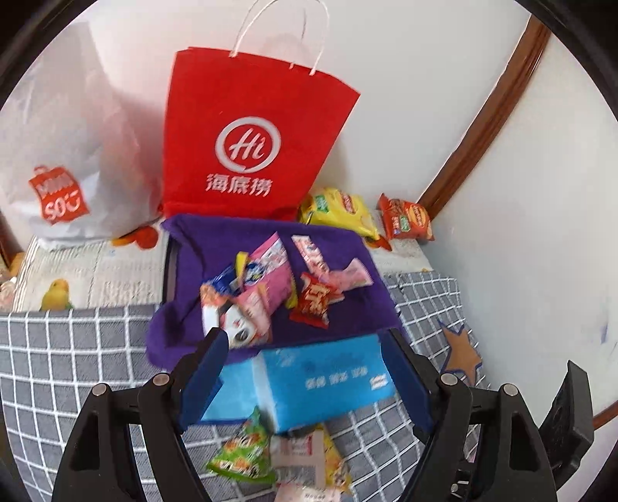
Compute the depth of the blue pack at (x=328, y=380) in camera coordinates. about 231 millimeters
I need to know if the pink pack at (x=270, y=270) is closer than 200 millimeters to the camera. no
Can you tell me which is farther away, the purple cloth-lined tray at (x=347, y=247) or the green snack bag at (x=241, y=449)? the purple cloth-lined tray
Let me check the distance from the blue pack at (x=328, y=380) to the green snack bag at (x=241, y=449). about 117 millimeters
In this picture, how far from the camera is pixel (x=292, y=331)? about 311 millimeters
Distance from camera to pixel (x=417, y=367): does it exceed 40 millimeters? yes
